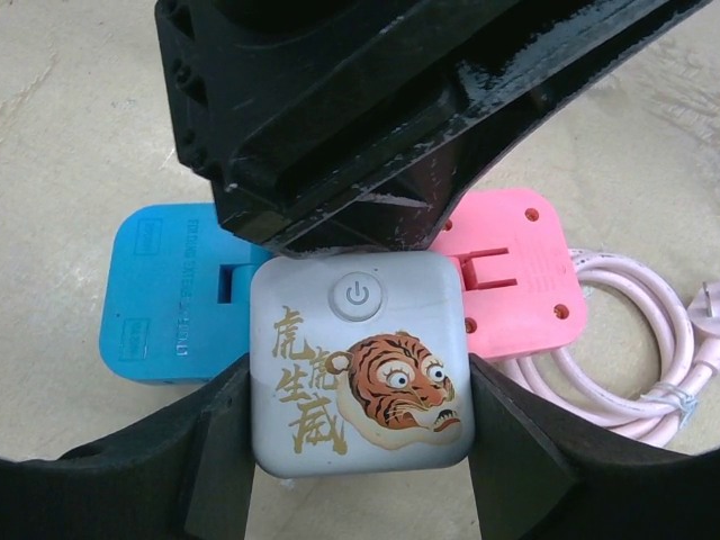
Please report the distance between the lens and pixel [594, 188]. In mm, please. Just the number. -> 255
Can you see whether pixel [422, 257] or pixel [437, 514] is farther from the camera? -> pixel [437, 514]
What is the direct line distance between pixel [708, 210] and pixel [550, 93], in mm? Just the number. -> 229
Camera-to-pixel [359, 339] range, in mm? Just the number. -> 122
Looking at this photo, what's the depth of pixel [708, 210], in mm? Just the number. -> 261
